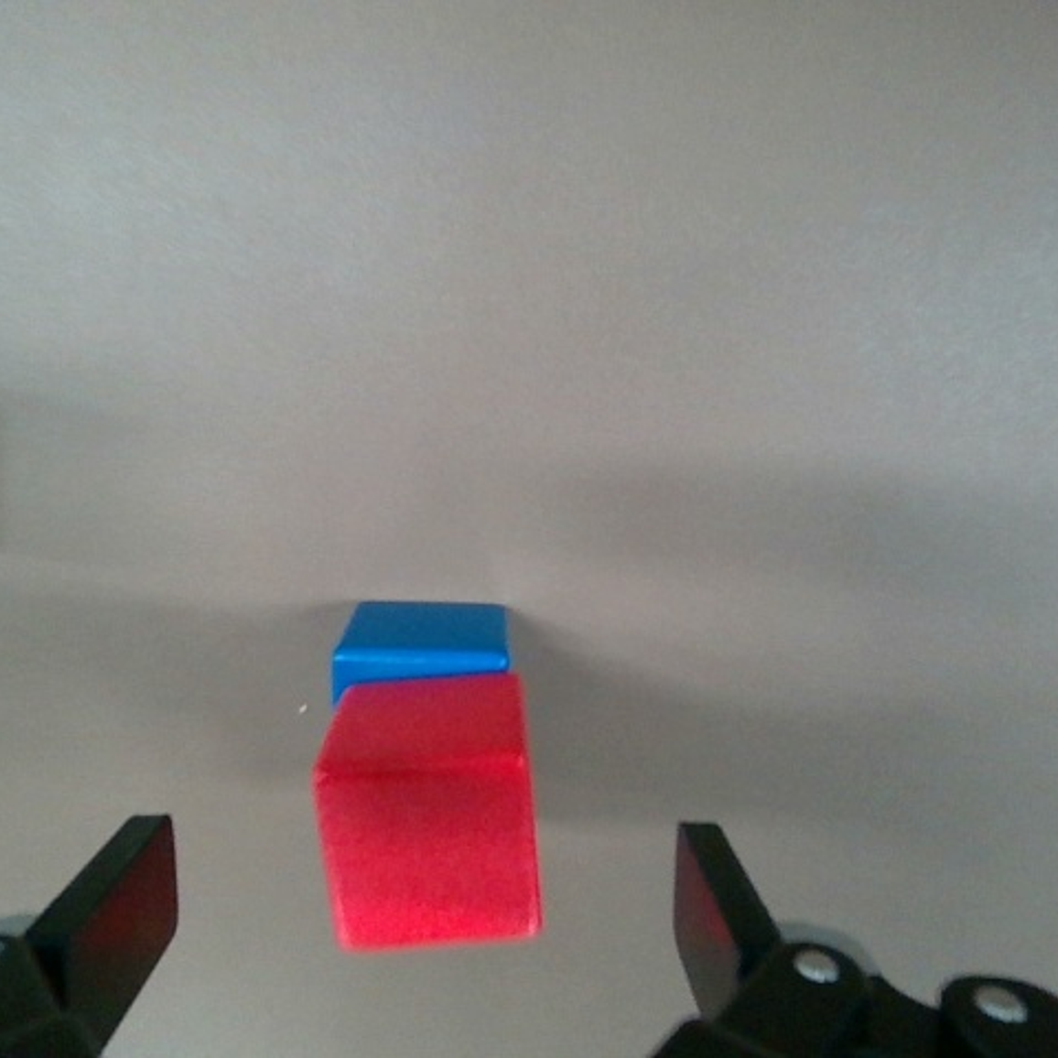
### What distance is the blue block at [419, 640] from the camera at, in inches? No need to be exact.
10 inches.

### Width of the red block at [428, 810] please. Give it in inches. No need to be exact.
2 inches.

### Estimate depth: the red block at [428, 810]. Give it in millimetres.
187 millimetres.

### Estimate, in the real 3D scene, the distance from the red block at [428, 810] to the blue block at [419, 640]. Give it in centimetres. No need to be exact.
6 centimetres.

